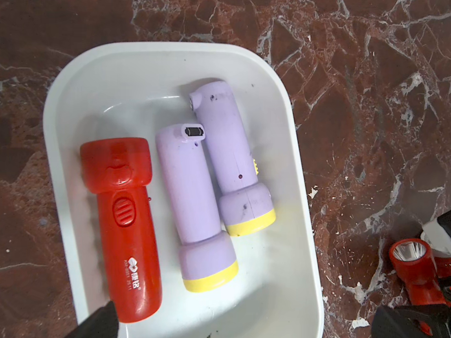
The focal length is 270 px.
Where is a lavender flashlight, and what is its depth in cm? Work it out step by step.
Pixel: (207, 252)
Edges: (176, 125), (214, 288)
Span in pixels = √((214 − 176)² + (288 − 125)²) = 167 px
Real span ≈ 11.9 cm
Depth = focal length × real span / span in pixels = 270 × 11.9 / 167 = 19.2 cm
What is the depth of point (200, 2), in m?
0.253
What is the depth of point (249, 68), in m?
0.208
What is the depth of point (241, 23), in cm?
27.1
